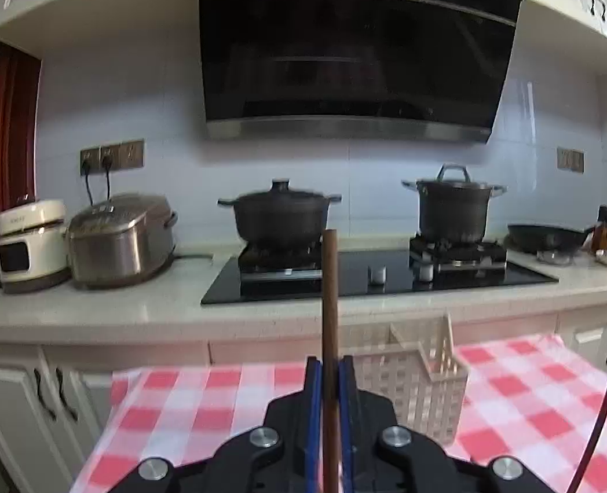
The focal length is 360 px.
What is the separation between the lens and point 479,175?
1184mm

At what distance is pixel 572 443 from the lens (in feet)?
0.99

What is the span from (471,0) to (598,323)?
952mm

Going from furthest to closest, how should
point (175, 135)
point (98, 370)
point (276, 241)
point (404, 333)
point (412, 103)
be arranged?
point (175, 135), point (412, 103), point (276, 241), point (98, 370), point (404, 333)

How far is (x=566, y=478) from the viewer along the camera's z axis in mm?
252

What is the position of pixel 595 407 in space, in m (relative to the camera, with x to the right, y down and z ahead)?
(0.430, 0.229, 0.357)

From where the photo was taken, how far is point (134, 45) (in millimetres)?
1024

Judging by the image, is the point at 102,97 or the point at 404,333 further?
the point at 102,97

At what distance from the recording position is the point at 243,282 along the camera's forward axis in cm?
77.3

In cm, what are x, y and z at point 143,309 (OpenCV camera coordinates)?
(-30.9, 11.5, 63.4)

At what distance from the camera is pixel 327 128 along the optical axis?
1045mm

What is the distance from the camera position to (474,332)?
620mm

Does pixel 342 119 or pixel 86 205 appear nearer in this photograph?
pixel 342 119

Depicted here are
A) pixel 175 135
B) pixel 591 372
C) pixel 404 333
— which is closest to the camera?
pixel 404 333

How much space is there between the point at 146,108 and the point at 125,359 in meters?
0.85

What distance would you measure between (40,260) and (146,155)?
0.50 m

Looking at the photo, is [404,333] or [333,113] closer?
[404,333]

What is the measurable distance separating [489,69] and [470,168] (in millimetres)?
387

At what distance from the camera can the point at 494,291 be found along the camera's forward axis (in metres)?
0.65

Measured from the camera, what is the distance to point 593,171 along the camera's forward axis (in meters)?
1.21

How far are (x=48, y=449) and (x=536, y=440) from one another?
1.02 meters

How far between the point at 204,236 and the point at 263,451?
113.5 centimetres

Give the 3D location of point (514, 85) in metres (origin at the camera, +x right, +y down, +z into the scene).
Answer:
(0.807, -0.662, 1.133)
